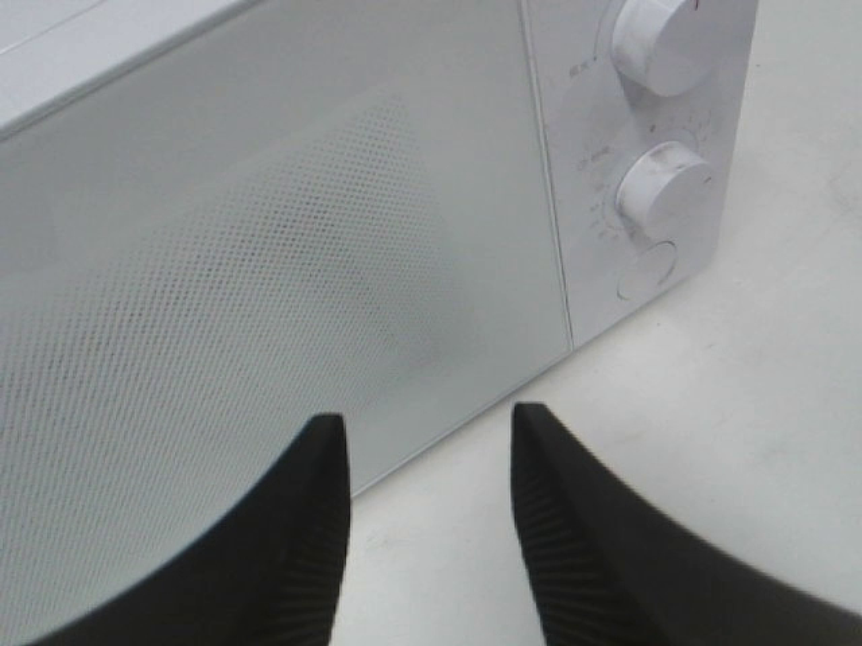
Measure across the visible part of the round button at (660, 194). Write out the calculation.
True span ≈ 3.7 cm
Edge pixels: (636, 225), (694, 152)
Apparent span = √((694 - 636)² + (225 - 152)²) = 93 px
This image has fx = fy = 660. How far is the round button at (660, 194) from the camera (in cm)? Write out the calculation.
Depth = focal length × true span / apparent span = 660 × 3.7 / 93 = 26.3 cm
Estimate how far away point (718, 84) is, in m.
0.264
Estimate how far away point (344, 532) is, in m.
0.116
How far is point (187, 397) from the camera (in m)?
0.238
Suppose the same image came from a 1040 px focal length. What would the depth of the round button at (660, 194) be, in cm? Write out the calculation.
Depth = focal length × true span / apparent span = 1040 × 3.7 / 93 = 41.4 cm
